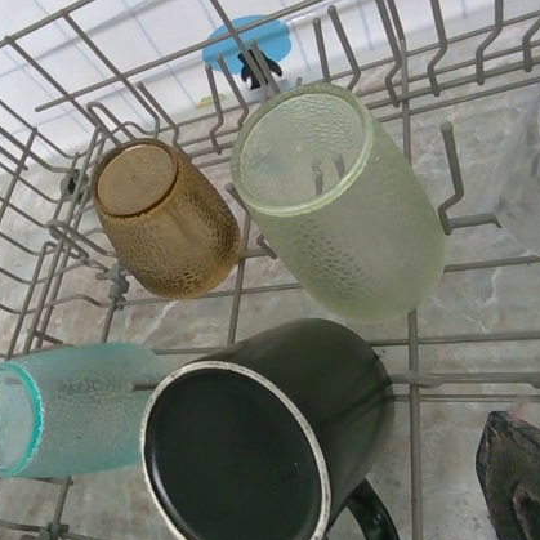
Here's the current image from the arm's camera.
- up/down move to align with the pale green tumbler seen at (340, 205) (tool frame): up: 1.0 centimetres
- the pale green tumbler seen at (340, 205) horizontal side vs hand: right
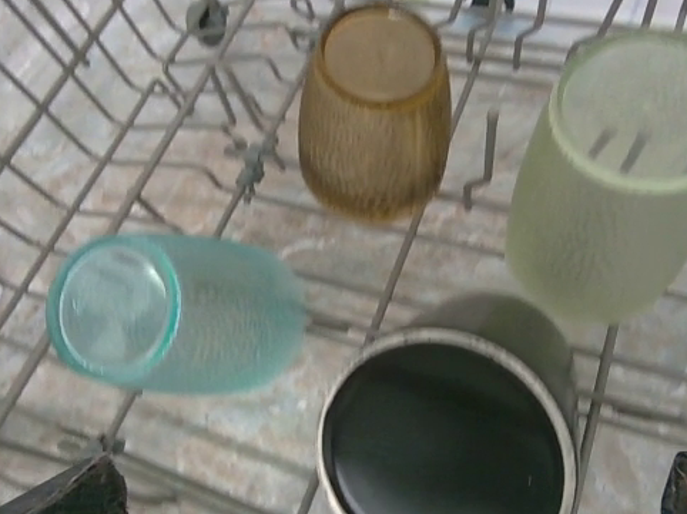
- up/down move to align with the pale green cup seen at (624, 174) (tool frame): up: 3.0 centimetres
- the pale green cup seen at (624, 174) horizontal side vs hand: right
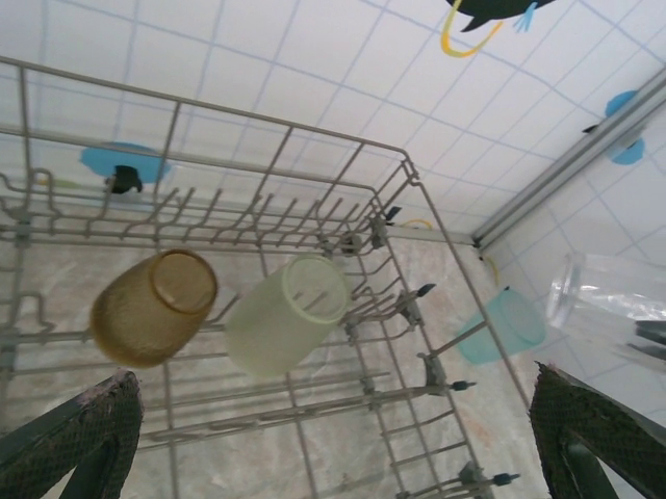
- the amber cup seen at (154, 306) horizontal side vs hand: left
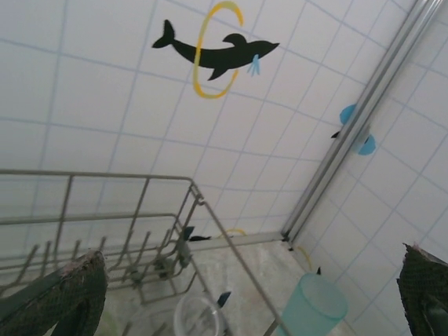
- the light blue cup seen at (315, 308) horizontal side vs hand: right
